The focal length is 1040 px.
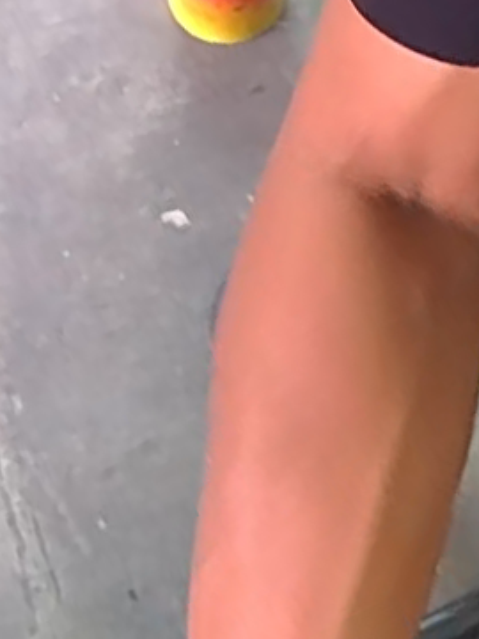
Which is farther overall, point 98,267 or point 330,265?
point 98,267

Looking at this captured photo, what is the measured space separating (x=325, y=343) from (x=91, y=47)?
1090 millimetres

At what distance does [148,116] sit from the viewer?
1267 millimetres

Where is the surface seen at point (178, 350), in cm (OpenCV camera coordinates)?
(-7.3, 3.5, 125.4)

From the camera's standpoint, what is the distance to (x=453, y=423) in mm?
309

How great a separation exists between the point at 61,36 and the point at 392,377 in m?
1.12

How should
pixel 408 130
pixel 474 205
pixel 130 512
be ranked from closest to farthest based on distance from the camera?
pixel 408 130 < pixel 474 205 < pixel 130 512

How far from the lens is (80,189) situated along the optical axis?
1265mm

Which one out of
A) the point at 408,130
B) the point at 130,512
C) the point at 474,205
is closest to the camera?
the point at 408,130

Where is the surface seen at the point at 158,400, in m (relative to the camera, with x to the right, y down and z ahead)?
(-0.095, 0.092, 1.247)

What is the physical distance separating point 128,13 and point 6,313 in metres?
0.42

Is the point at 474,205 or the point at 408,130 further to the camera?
the point at 474,205

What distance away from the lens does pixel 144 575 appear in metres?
1.20

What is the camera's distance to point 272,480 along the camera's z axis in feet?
0.96

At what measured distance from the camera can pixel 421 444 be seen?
0.30m

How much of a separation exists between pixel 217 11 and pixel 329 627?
1.04 m

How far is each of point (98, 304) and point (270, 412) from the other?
98.9 centimetres

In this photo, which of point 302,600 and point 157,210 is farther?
point 157,210

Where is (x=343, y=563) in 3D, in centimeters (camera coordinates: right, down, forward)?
(2.8, 6.4, 29.3)

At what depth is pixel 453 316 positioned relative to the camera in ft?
1.01

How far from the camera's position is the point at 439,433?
30.6cm

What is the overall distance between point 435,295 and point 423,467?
0.05 meters

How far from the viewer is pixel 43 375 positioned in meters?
1.24
